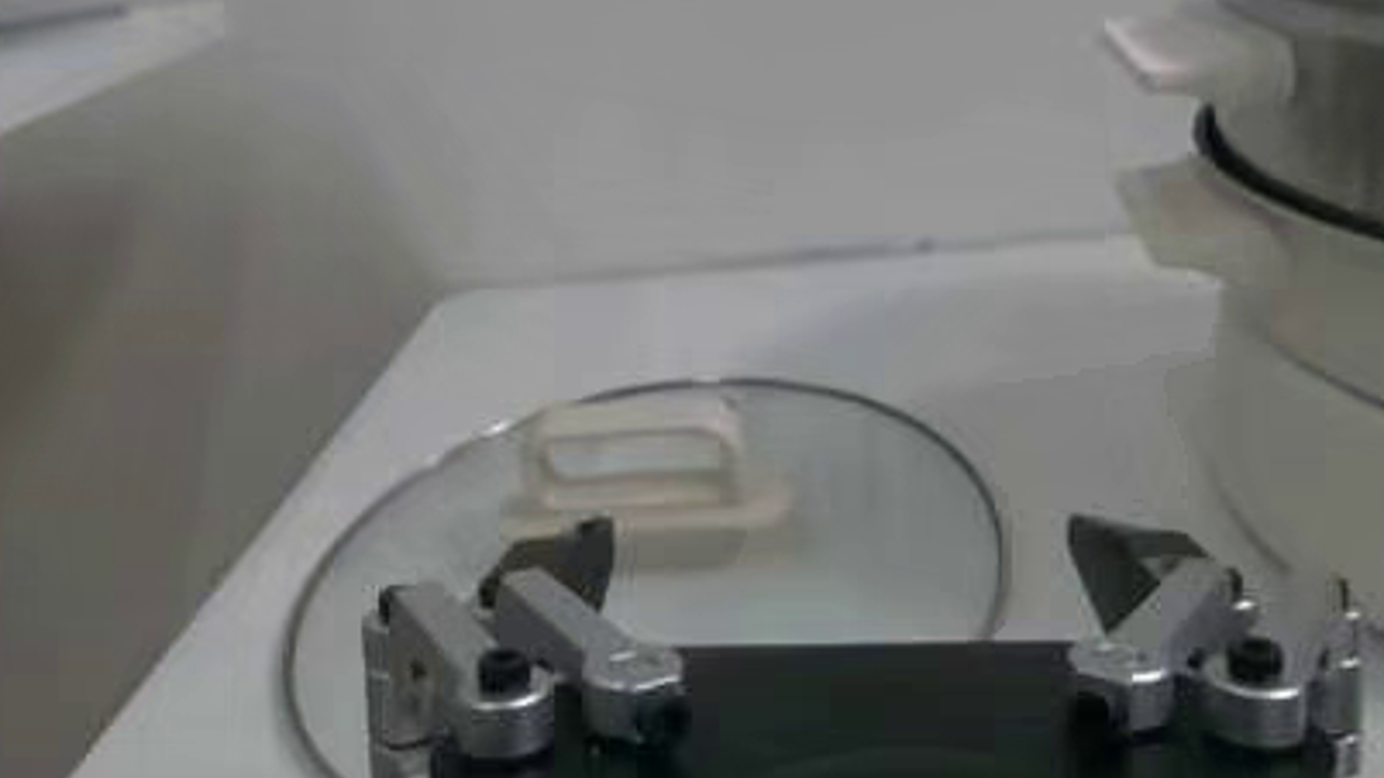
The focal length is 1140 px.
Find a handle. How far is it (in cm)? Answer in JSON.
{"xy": [1206, 56], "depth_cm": 34.6}
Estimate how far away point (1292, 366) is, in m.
0.37
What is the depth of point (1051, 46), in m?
0.69
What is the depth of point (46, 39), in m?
0.53
